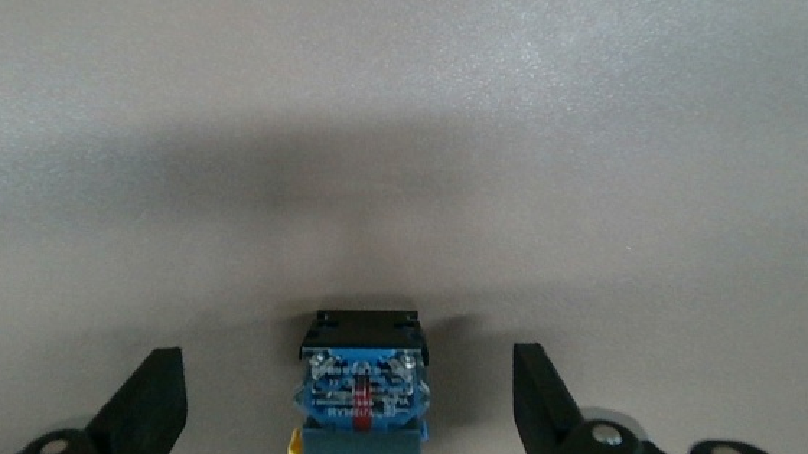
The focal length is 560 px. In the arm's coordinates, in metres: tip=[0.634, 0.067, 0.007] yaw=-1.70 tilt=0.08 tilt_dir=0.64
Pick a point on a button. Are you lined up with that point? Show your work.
Button: pixel (361, 392)
Where the gripper would land: (349, 355)
Error right in the image ≈ 0.004 m
Error up in the image ≈ -0.002 m
Image right, in the arm's axes = (cos(yaw), sin(yaw)) = (cos(-1.70), sin(-1.70)) = (-0.129, -0.992)
Image up, in the arm's axes = (-sin(yaw), cos(yaw)) = (0.992, -0.129)
Move = error right × image right + error up × image up = 0.004 × (-0.129, -0.992) + (-0.002) × (0.992, -0.129) = (-0.003, -0.004) m
Goal = tip + move = (0.634, 0.067) + (-0.003, -0.004) = (0.631, 0.063) m
Distance to move = √((-0.003)² + (-0.004)²) = 0.005 m
Lined up (within 0.02 m)? 0.005 < 0.02, so yes
